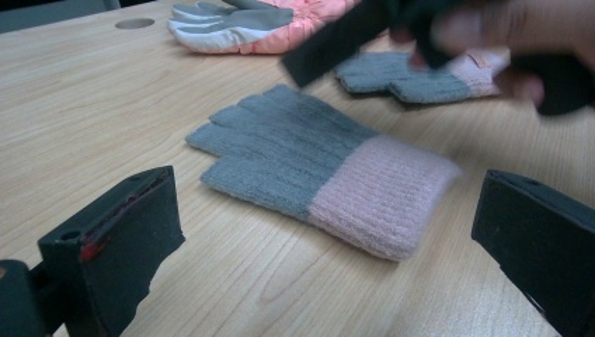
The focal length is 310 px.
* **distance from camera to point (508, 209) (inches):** 3.0
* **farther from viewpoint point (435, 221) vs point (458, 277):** point (435, 221)
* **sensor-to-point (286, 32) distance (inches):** 12.1
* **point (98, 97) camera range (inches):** 10.1
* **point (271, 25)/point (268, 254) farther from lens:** point (271, 25)
